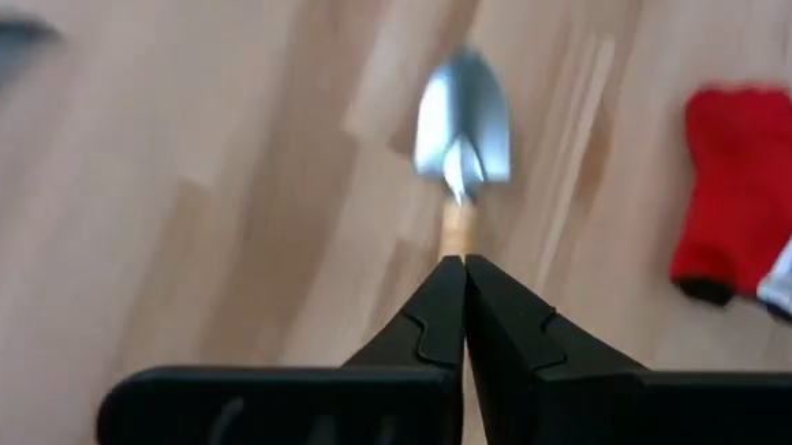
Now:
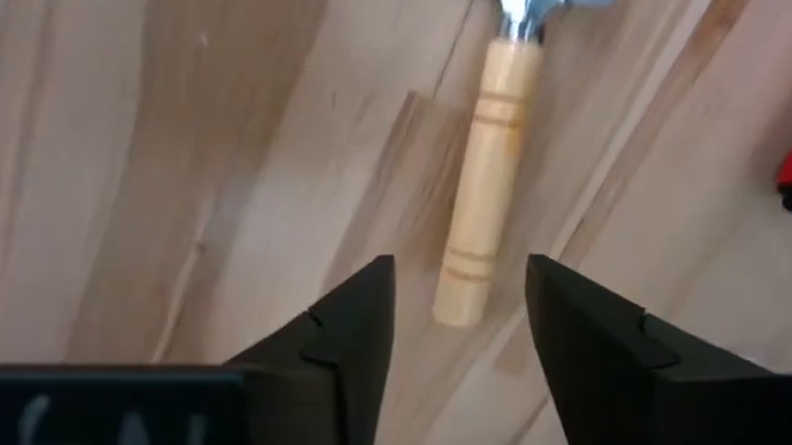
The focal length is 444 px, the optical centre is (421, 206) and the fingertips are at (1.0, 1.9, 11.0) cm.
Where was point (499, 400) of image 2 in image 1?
out of view
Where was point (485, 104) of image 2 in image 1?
[446, 241]
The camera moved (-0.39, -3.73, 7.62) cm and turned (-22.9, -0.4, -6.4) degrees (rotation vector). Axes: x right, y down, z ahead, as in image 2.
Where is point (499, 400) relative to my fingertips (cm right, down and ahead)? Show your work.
Same point in image 1: out of view, so can't triangulate
Depth by eye ≈ 21.6 cm
Right of the camera = (x − centre x) × depth / focal length = (499 − 421) × 21.6 / 444 = 3.8 cm
Down from the camera = (y − centre y) × depth / focal length = (400 − 206) × 21.6 / 444 = 9.4 cm
Offset = (right, down, depth) − fingertips = (3.8, 9.4, 21.6) − (1.0, 1.9, 11.0) = (2.8, 7.5, 10.6) cm
If I closed now, would that point be between the fingertips? no
